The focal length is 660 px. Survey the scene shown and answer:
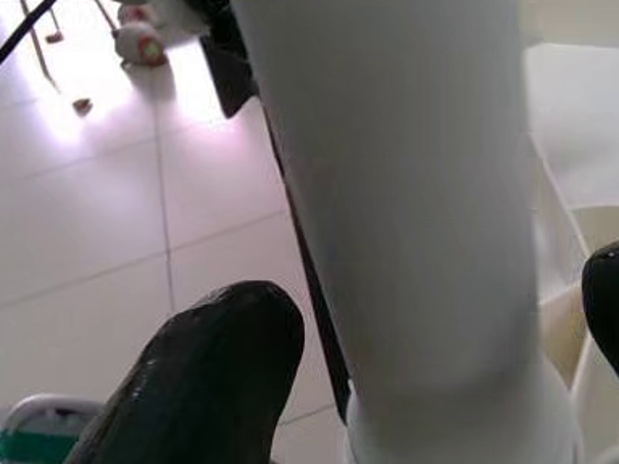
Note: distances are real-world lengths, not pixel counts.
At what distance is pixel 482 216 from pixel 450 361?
21 millimetres

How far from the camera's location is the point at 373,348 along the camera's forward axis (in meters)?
0.09

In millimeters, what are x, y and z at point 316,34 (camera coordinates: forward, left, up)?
(66, -1, 20)

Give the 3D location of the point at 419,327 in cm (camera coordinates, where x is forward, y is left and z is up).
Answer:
(8.4, -1.5, -1.3)

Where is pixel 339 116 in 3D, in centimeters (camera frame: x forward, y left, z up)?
(7.0, -0.3, 1.2)

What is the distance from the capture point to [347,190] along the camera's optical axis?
0.250ft

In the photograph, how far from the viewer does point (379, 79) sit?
66 millimetres

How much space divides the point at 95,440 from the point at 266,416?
0.078 feet

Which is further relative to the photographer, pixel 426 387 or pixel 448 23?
pixel 426 387

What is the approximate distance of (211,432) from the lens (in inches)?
2.68

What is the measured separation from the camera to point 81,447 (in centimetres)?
6.8

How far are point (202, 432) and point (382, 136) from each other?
1.41 inches

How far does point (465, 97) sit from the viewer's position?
0.07 m

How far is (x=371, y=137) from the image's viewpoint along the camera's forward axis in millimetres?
70

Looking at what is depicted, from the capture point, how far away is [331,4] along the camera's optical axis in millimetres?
64

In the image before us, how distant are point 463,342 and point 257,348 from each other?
0.088 ft

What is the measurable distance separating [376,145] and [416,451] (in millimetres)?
49

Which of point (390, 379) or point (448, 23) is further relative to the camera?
point (390, 379)

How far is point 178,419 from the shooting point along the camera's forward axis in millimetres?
66
